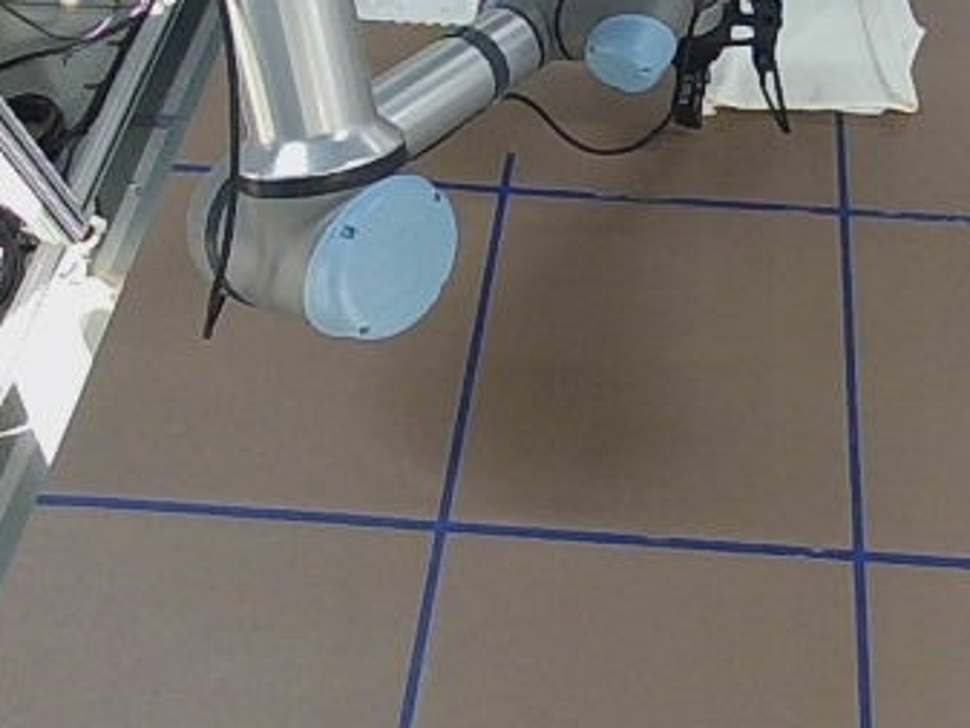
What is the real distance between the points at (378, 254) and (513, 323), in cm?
46.0
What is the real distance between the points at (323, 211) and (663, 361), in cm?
50.9
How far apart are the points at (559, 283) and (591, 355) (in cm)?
10.0
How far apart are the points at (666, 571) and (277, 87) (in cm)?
57.7
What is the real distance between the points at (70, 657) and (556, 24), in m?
0.727
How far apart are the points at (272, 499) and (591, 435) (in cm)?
31.5
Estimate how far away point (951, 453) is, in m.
1.063
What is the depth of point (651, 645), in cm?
95.6
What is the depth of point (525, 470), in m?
1.054
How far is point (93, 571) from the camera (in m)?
0.992
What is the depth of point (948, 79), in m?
1.357
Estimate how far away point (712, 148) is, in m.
1.289
